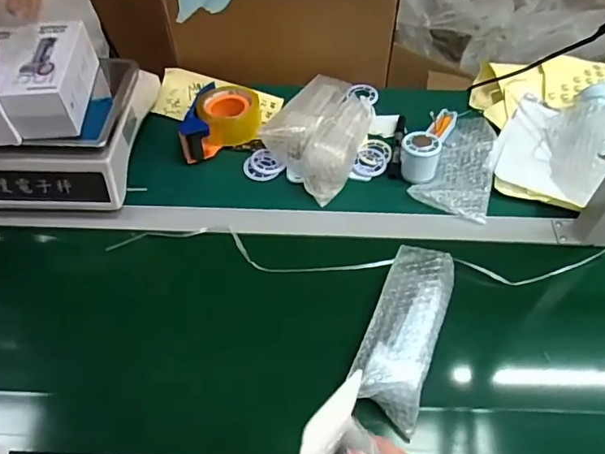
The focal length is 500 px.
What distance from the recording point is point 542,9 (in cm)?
159.7

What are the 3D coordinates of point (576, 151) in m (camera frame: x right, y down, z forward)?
(0.402, -0.111, 0.734)

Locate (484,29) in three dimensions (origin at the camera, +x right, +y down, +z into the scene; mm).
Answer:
(586, -635, 1623)

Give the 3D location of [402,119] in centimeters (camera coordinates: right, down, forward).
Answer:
(16.6, -17.8, 83.7)

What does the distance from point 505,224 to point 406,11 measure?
1.02 metres

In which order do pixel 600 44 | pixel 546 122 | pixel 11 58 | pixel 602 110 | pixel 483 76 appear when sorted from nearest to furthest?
pixel 11 58
pixel 602 110
pixel 546 122
pixel 483 76
pixel 600 44

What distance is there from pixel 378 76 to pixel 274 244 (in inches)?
14.99

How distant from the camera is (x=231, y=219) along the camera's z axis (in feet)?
2.36

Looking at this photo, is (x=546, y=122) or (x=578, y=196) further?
(x=546, y=122)

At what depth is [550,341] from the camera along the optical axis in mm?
860

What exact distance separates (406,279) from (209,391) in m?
0.36

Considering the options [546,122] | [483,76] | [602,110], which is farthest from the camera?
[483,76]

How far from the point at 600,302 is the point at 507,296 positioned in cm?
14.1

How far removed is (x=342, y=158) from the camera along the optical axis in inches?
28.13

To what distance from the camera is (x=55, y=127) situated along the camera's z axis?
0.66 meters

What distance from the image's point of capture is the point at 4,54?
66.9cm

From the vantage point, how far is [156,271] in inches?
29.70

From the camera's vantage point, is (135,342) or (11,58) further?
(135,342)

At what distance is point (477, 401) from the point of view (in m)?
0.91

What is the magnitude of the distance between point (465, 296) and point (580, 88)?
395 millimetres

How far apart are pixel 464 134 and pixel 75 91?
57.7 centimetres

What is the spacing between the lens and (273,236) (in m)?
0.72

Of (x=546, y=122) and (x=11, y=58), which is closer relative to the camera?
(x=11, y=58)
